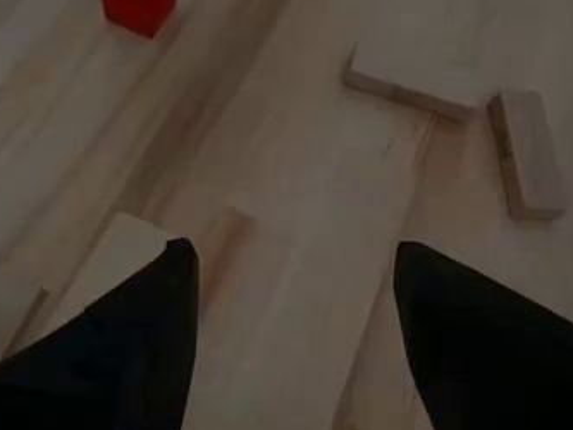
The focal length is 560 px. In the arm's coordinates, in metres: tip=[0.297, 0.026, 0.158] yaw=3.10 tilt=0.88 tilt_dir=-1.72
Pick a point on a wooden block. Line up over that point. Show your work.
Wooden block: at (530, 174)
Where the gripper would land: (232, 400)
Gap right in the picture ~ 0.157 m
Gap up in the picture ~ 0.114 m
Picture right, in the arm's axes = (cos(yaw), sin(yaw)) = (cos(3.10), sin(3.10)) = (-0.999, 0.042)
Picture up, in the arm's axes = (-sin(yaw), cos(yaw)) = (-0.042, -0.999)
Move = gap right * picture right + gap up * picture up = 0.157 * (-0.999, 0.042) + 0.114 * (-0.042, -0.999) = (-0.162, -0.107) m
Goal = tip + move = (0.297, 0.026) + (-0.162, -0.107) = (0.135, -0.081) m
Distance to move = sqrt((-0.162)**2 + (-0.107)**2) = 0.194 m
Already lined up (within 0.02 m)? 0.194 >= 0.02, so no
